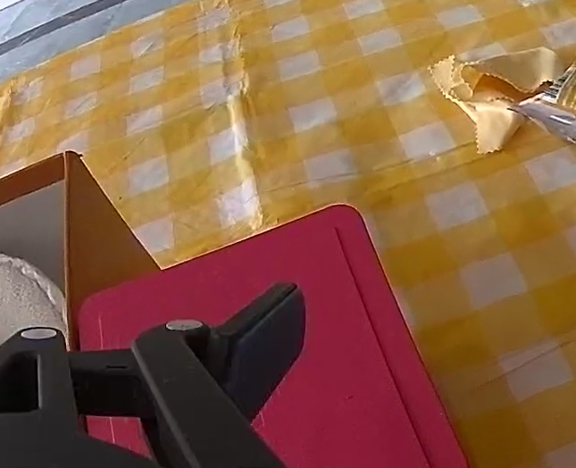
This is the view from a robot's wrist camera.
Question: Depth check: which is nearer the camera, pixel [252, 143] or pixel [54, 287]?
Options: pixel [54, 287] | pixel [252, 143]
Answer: pixel [54, 287]

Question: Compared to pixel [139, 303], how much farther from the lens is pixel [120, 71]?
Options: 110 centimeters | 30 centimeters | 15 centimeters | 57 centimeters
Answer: 30 centimeters

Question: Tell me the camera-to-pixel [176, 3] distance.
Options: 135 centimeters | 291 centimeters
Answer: 135 centimeters

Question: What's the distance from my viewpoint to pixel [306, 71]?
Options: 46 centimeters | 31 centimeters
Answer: 46 centimeters

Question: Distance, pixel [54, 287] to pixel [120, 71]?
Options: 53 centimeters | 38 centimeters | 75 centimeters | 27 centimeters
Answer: 27 centimeters

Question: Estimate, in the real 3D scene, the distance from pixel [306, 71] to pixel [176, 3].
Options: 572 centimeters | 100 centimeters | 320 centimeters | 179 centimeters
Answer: 100 centimeters

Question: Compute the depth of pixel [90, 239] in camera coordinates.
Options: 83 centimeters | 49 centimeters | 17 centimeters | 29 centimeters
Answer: 29 centimeters

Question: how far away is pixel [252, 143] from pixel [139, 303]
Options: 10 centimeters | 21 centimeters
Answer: 21 centimeters

